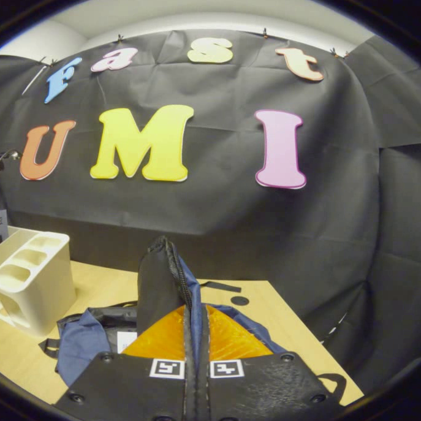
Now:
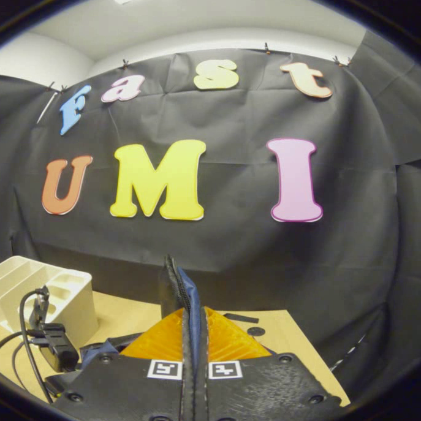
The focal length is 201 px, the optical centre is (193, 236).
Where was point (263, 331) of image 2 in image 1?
[247, 300]
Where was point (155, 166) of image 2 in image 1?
[140, 129]
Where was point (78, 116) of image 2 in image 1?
[64, 85]
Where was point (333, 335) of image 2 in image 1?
[314, 310]
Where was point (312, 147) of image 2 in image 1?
[299, 120]
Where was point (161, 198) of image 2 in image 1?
[144, 159]
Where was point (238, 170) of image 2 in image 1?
[224, 135]
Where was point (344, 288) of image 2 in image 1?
[325, 260]
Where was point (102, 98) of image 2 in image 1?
[92, 68]
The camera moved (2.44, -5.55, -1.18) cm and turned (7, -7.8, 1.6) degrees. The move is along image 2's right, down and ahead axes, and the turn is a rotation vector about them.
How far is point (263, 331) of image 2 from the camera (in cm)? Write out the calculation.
Same point in image 1: (247, 300)
Lens distortion: too large to triangulate
Depth: about 52.3 cm
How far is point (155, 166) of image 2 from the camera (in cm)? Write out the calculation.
Same point in image 1: (140, 129)
Lens distortion: too large to triangulate
Depth: about 64.7 cm
